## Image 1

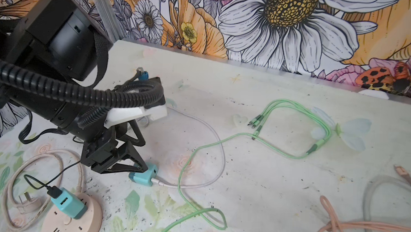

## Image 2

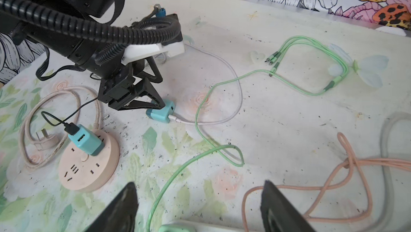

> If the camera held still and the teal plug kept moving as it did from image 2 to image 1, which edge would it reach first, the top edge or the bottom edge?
The bottom edge.
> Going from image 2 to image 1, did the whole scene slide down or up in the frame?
Down.
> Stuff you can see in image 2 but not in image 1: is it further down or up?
Down.
